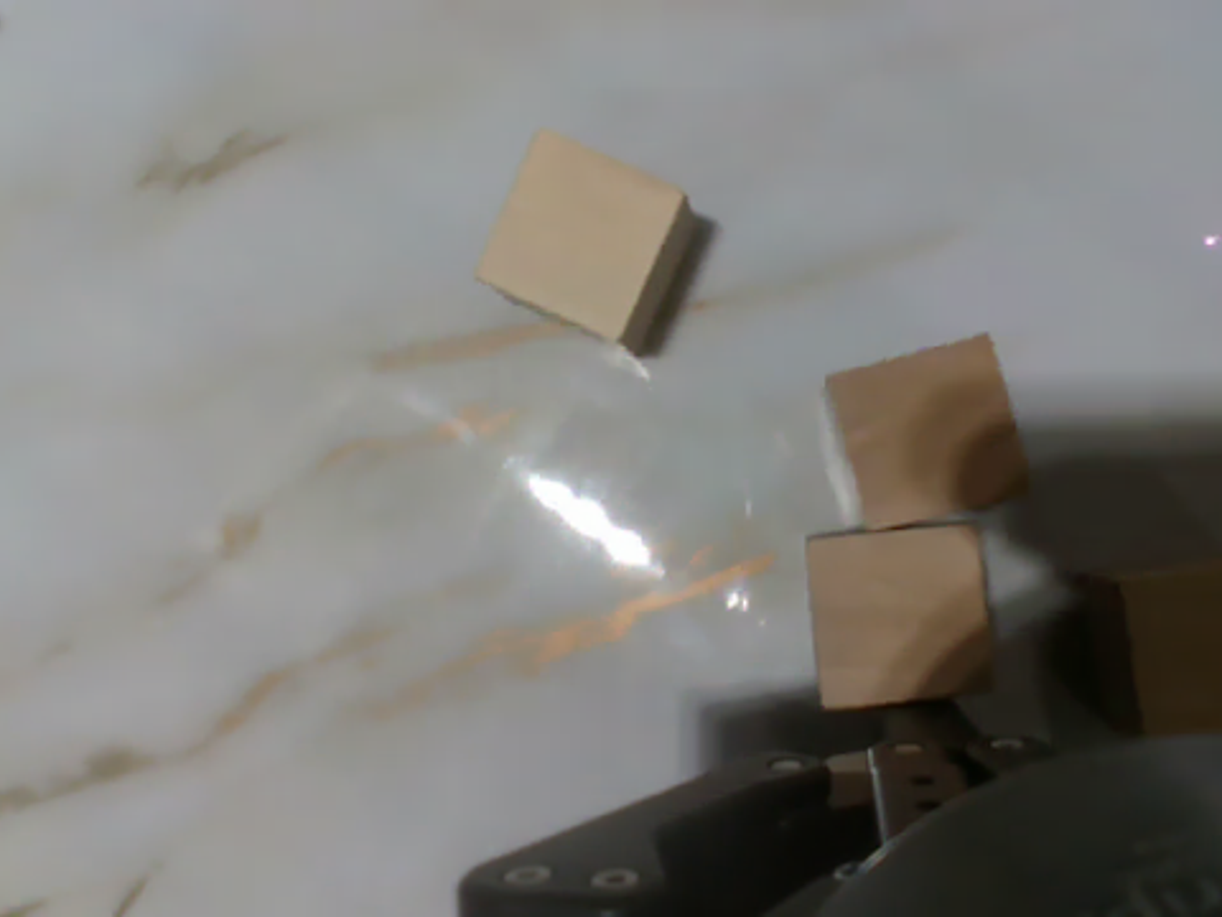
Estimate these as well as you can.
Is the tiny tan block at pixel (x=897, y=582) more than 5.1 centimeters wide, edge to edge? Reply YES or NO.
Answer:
NO
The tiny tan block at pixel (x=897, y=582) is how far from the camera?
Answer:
18.9 centimeters
